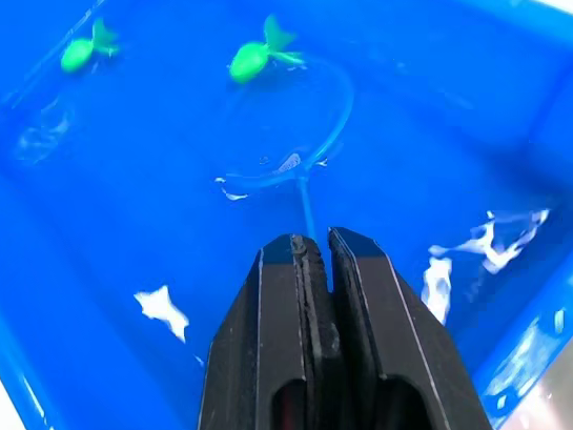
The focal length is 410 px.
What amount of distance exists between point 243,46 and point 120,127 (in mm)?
81

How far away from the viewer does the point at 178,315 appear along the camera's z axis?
0.558 feet

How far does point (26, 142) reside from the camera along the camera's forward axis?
241mm

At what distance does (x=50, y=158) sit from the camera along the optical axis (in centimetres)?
22.8

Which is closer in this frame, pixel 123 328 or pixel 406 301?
pixel 406 301

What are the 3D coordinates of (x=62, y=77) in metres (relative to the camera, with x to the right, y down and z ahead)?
(-0.137, -0.084, 0.250)

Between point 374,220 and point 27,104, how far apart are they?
0.221 meters

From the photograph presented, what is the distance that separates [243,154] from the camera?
0.181 metres

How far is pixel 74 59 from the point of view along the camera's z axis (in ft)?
0.809

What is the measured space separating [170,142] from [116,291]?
7.4 centimetres

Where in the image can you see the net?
(309, 142)

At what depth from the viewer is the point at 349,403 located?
6.3 cm

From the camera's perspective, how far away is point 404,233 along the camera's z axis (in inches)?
6.08

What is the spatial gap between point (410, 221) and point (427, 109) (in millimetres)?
47

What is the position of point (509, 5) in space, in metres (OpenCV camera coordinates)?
(0.067, -0.063, 0.120)

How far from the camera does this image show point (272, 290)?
6.7cm

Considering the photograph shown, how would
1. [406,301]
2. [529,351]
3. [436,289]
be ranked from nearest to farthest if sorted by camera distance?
[406,301] → [529,351] → [436,289]

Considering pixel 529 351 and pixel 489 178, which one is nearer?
pixel 529 351
